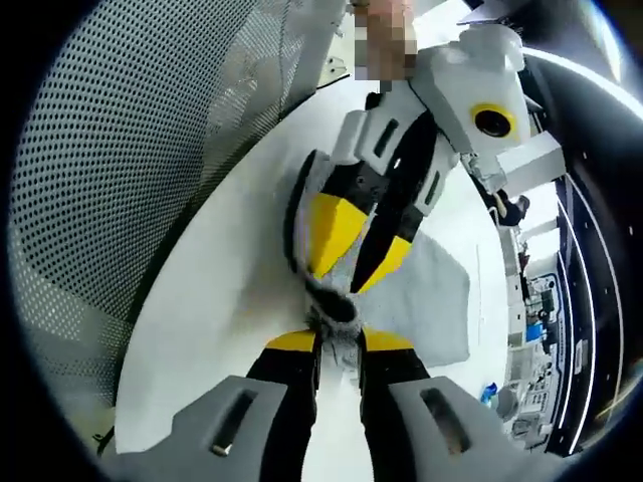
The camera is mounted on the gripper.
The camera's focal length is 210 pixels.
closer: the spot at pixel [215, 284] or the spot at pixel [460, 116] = spot at pixel [460, 116]
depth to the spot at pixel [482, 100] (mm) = 72
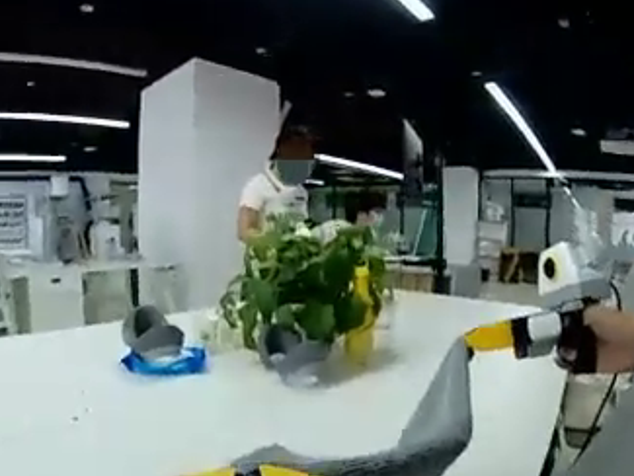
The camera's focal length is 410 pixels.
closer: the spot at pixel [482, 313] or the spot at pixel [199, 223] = spot at pixel [482, 313]
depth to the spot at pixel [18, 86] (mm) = 3633
